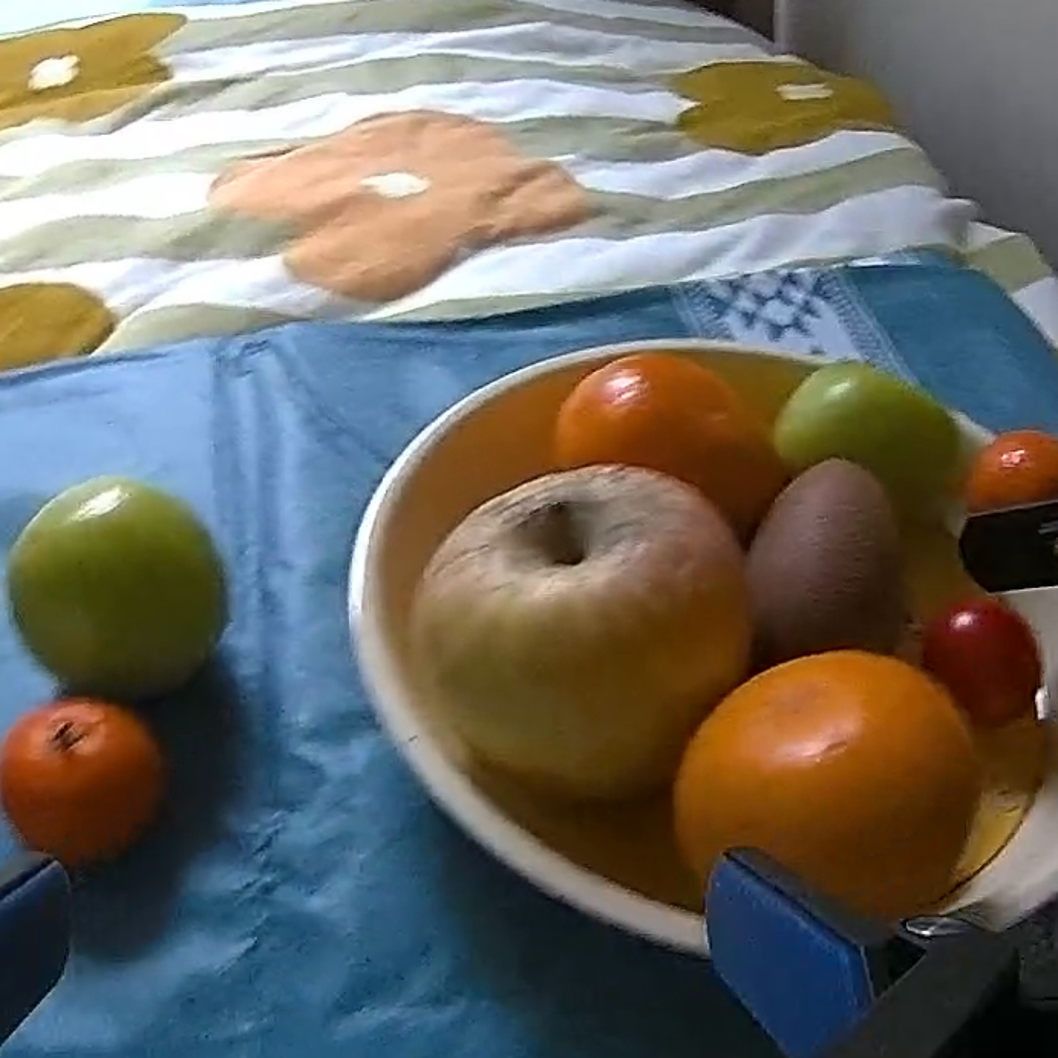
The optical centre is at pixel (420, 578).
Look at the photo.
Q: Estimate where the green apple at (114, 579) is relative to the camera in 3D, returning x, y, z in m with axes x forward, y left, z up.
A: (0.267, 0.065, 0.007)
